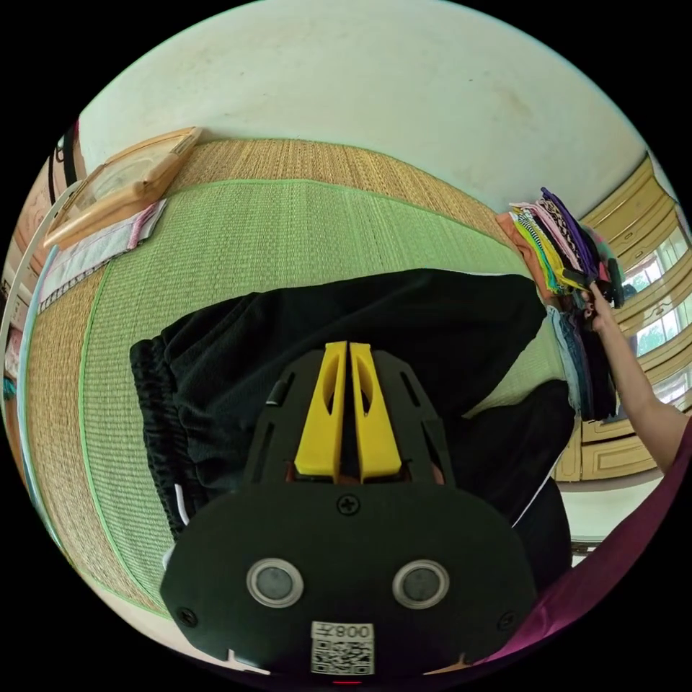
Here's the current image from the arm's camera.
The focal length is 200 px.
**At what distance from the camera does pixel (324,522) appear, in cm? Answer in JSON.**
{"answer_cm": 4.4}

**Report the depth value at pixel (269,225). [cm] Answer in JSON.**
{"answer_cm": 30.9}

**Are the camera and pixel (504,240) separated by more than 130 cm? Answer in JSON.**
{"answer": false}

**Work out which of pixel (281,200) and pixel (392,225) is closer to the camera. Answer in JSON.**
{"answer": "pixel (281,200)"}

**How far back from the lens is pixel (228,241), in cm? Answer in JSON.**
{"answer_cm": 27.7}

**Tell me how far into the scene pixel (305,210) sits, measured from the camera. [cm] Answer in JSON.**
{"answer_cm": 33.9}

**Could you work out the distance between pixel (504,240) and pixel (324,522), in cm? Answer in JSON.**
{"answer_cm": 112.1}

